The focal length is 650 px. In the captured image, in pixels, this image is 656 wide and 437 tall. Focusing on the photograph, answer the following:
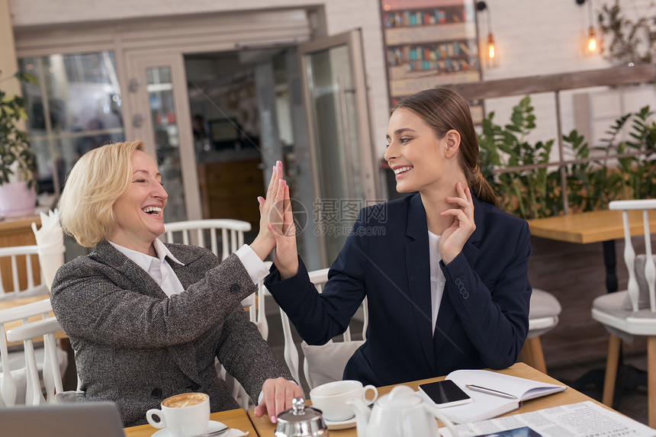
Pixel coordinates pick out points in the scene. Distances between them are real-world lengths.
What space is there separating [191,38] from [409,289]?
4001 millimetres

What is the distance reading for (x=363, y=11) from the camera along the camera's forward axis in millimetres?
5102

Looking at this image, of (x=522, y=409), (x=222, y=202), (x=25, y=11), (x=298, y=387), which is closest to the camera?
(x=522, y=409)

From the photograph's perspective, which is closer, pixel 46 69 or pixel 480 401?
pixel 480 401

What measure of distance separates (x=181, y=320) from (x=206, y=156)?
6446mm

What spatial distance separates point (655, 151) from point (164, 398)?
296 cm

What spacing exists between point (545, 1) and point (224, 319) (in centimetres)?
500

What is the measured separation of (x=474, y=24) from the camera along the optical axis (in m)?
5.35

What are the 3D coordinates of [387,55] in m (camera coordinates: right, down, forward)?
(0.47, -1.31, 5.17)

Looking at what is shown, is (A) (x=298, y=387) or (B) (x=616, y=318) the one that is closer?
(A) (x=298, y=387)

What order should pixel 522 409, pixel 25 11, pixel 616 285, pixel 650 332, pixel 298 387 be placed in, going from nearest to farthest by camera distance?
pixel 522 409 < pixel 298 387 < pixel 650 332 < pixel 616 285 < pixel 25 11

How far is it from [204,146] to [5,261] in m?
4.70

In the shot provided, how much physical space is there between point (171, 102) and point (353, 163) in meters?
1.48

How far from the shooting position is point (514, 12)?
5445mm

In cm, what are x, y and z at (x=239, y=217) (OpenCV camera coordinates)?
(-103, -1, 757)

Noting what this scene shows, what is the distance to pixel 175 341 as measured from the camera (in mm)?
1262

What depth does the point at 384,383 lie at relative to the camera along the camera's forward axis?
1506 mm

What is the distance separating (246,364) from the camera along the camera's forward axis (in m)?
1.45

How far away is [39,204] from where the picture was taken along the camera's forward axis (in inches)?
168

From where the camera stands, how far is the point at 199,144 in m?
8.19

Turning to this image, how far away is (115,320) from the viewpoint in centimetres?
126

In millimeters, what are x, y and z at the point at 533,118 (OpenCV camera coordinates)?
(1057, -514, 3324)

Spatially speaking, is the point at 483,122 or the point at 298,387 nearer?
the point at 298,387
